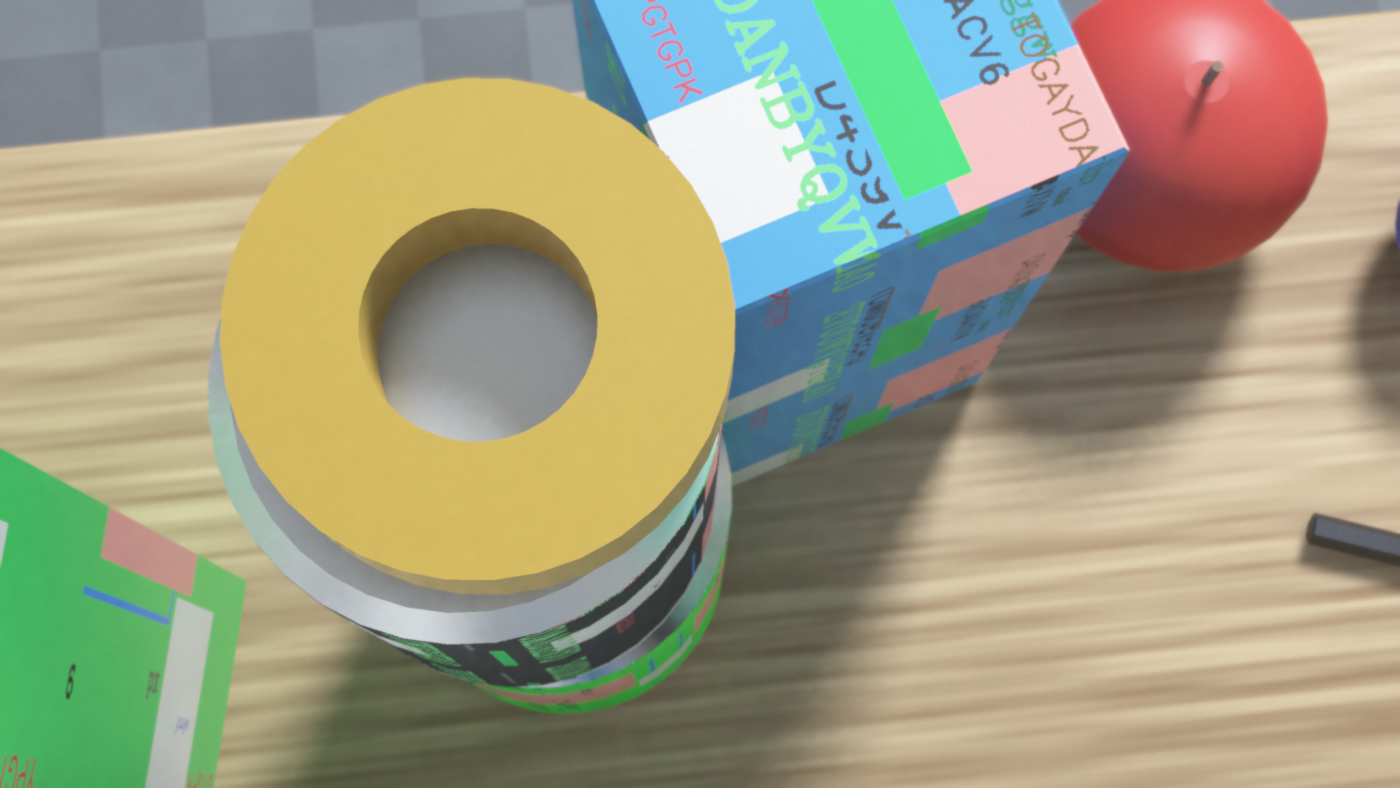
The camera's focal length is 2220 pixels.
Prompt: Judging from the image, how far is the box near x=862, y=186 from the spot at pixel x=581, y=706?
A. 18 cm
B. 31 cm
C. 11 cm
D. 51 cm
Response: A.

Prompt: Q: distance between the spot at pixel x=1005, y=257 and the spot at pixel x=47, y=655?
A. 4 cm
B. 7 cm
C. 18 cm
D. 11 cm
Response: C.

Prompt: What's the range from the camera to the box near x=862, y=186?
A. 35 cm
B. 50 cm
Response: A.

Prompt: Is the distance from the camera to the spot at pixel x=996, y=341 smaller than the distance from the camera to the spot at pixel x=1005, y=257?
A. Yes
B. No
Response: B.

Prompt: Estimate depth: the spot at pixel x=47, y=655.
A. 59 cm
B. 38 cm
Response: B.

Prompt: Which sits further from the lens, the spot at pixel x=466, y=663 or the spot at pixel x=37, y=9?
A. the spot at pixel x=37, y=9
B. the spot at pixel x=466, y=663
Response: A.

